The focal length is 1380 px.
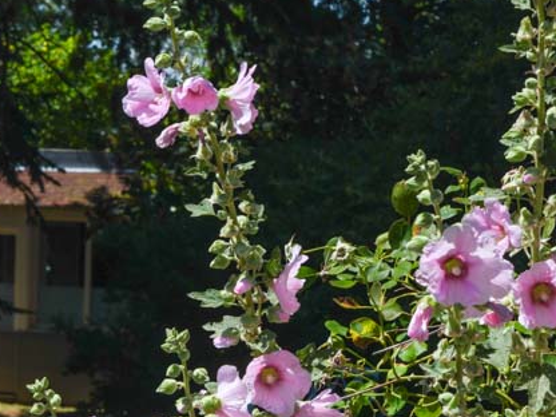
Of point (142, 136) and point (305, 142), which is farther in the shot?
point (142, 136)

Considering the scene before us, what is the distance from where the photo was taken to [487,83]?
335 inches

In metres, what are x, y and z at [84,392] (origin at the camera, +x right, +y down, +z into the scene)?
(-3.06, 2.93, 21.80)

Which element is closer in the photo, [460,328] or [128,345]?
[460,328]

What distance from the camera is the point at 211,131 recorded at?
87.1 inches

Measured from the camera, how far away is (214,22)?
14745 mm

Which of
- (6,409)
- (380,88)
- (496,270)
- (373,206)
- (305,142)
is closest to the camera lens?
(496,270)

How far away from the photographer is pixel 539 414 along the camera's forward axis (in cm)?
212

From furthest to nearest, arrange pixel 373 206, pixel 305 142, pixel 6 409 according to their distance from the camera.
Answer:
pixel 6 409 > pixel 305 142 > pixel 373 206

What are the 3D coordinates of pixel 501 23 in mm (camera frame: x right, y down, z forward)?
(1333, -1109, 8544)

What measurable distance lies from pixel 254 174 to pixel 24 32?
458cm

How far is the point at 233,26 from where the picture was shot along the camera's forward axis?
14.6 meters

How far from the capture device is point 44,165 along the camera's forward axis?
14.1 metres

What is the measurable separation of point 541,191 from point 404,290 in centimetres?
106

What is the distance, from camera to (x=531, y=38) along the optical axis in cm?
228

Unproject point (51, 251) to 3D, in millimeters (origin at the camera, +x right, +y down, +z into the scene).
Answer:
(-3944, 754, 23906)

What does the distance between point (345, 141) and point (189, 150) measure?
359 inches

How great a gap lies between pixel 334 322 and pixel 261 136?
34.1 ft

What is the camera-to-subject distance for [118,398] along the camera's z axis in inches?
484

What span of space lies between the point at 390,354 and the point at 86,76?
18.3 meters

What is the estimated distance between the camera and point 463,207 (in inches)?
136

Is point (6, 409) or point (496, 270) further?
point (6, 409)

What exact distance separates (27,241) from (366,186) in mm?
15070
